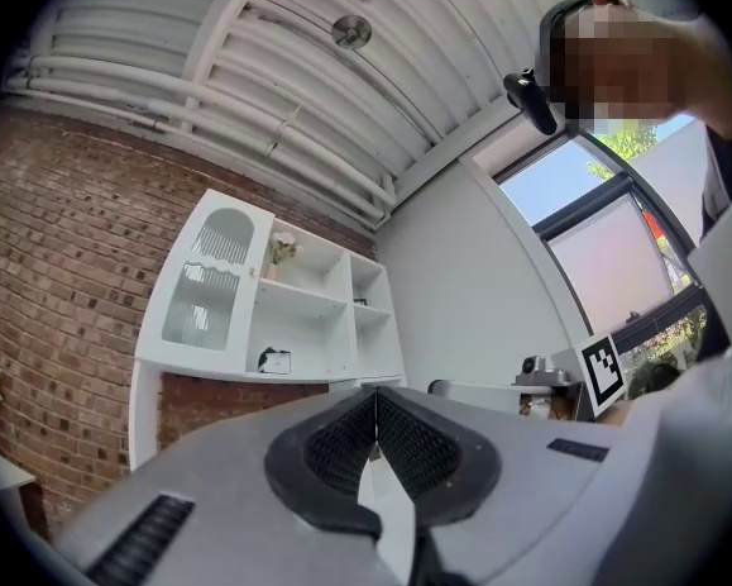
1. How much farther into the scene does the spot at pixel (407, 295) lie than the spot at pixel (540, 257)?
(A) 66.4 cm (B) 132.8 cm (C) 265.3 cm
(A)
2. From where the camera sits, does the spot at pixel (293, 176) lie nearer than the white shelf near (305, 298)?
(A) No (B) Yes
(A)
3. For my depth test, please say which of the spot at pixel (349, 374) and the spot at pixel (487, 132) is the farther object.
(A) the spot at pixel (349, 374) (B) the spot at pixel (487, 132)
(B)
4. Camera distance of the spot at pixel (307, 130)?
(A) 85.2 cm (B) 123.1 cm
(B)
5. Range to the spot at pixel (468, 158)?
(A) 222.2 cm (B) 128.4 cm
(B)
